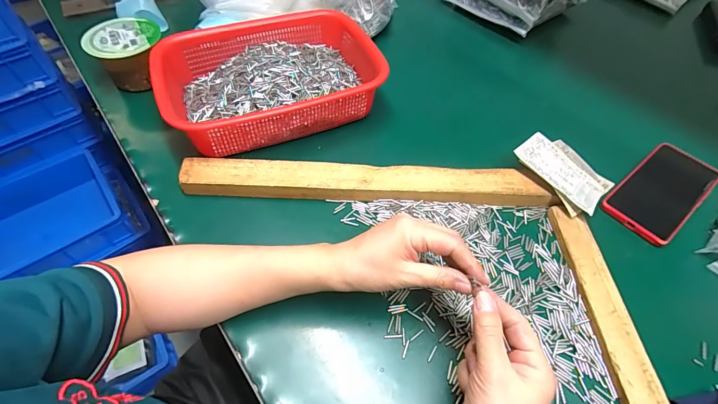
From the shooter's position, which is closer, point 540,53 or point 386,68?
point 386,68

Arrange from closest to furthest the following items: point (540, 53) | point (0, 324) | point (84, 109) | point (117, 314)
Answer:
1. point (0, 324)
2. point (117, 314)
3. point (540, 53)
4. point (84, 109)

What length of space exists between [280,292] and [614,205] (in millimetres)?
402

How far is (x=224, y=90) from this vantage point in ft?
1.638

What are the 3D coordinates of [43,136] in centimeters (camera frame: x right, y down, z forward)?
(-85.1, -17.7, 96.7)

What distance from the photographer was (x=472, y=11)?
0.692 m

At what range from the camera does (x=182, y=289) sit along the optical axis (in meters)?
0.316

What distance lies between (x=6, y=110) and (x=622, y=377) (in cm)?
128.8

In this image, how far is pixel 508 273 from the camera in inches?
15.13

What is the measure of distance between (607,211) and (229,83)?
51.6cm

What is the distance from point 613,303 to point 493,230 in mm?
132

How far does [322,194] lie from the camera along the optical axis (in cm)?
42.8

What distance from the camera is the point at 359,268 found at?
0.296m

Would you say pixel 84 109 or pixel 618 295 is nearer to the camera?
pixel 618 295

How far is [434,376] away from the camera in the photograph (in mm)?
324

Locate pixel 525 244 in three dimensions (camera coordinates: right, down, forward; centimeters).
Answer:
(18.8, 4.8, 40.6)

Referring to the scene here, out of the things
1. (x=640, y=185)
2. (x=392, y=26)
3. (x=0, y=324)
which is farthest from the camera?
(x=392, y=26)

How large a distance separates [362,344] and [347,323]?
0.025 meters

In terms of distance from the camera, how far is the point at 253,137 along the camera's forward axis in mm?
454

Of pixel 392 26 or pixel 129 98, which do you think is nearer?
pixel 129 98

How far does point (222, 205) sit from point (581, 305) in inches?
16.06

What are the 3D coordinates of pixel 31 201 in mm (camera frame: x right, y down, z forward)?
(-929, -1, 1020)

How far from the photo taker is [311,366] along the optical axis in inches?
12.78
